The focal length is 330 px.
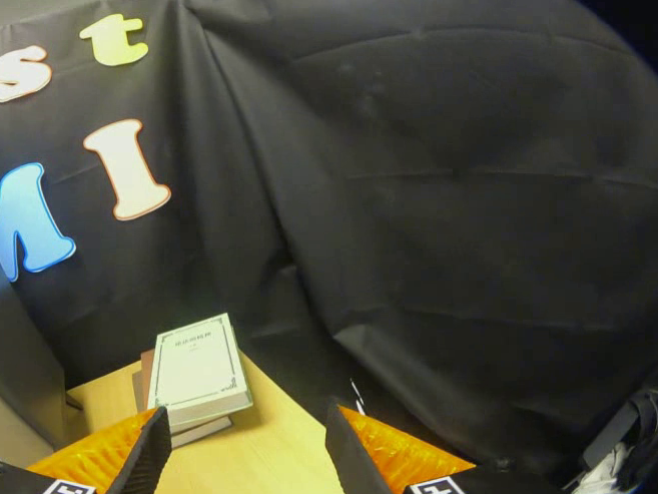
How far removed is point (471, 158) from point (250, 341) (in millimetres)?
830

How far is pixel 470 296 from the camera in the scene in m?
0.663

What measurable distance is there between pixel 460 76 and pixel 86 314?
3.523 ft

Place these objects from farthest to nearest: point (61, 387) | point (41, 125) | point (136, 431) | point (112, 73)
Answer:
1. point (112, 73)
2. point (41, 125)
3. point (61, 387)
4. point (136, 431)

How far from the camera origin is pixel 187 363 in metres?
0.491

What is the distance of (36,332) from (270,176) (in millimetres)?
695

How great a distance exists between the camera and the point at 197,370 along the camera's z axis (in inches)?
18.52

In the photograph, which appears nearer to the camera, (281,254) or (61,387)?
(61,387)

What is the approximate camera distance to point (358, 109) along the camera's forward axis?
0.668 meters

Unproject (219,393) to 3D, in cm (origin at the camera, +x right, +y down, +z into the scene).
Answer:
(-15.8, 25.5, 42.3)

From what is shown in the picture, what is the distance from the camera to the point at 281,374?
96.7 cm

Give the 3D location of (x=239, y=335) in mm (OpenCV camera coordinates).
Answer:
(-267, 307, 917)

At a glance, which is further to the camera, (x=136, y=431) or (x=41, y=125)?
(x=41, y=125)

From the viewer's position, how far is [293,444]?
0.415m

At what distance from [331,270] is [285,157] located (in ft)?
1.116

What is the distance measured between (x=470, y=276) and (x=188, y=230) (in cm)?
73.3

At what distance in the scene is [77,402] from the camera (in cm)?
49.0

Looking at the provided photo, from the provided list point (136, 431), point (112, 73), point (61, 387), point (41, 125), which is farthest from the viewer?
point (112, 73)

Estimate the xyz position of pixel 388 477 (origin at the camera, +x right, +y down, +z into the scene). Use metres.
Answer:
(0.026, 0.083, 0.079)

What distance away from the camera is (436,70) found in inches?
21.71

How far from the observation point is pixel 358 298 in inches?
31.81

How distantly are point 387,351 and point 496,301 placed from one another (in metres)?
0.325
